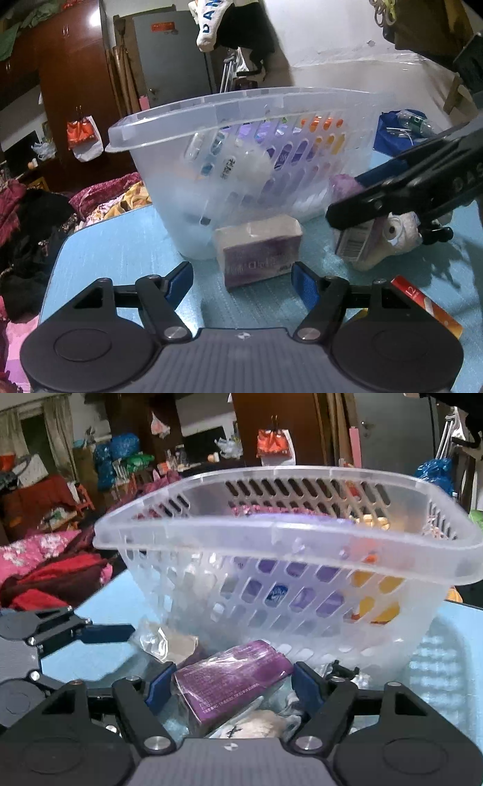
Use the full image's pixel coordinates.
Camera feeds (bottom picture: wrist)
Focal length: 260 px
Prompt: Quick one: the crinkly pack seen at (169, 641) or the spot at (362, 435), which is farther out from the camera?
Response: the spot at (362, 435)

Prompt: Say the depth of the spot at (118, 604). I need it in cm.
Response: ~32.5 centimeters

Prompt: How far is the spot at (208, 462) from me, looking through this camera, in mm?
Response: ~2562 millimeters

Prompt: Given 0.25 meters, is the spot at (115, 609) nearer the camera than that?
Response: no

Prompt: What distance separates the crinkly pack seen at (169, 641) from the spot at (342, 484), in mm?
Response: ~226 millimeters

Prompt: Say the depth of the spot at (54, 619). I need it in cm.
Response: ~18.6 centimeters

